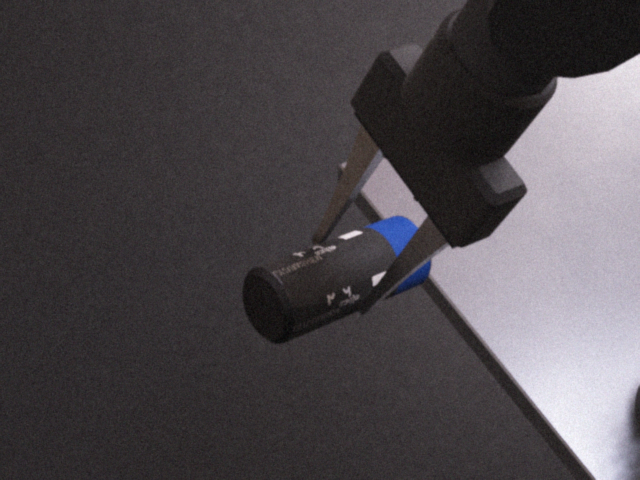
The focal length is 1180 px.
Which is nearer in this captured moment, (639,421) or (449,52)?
(449,52)

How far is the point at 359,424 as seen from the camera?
1716 mm

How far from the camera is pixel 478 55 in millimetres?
614

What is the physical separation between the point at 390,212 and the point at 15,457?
2.859ft

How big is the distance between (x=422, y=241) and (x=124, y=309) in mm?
1146

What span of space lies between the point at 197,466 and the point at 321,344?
26.4cm

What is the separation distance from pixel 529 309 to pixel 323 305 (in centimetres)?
28.4

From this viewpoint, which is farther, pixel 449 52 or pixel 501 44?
pixel 449 52

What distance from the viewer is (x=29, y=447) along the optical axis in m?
1.686

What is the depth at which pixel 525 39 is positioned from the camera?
578mm

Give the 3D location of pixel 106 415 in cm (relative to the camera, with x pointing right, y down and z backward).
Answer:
(-31.0, 25.5, -171.5)

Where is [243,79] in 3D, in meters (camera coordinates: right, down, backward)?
(-0.133, -0.280, -2.056)

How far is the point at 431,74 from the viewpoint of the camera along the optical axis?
0.637 meters

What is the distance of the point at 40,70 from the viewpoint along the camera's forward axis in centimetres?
205.6

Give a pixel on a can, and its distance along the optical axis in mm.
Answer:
[326, 280], 772 mm

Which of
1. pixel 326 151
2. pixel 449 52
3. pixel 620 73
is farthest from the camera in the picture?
pixel 326 151

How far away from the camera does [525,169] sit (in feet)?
3.514

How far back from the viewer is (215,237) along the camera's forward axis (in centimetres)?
188.1
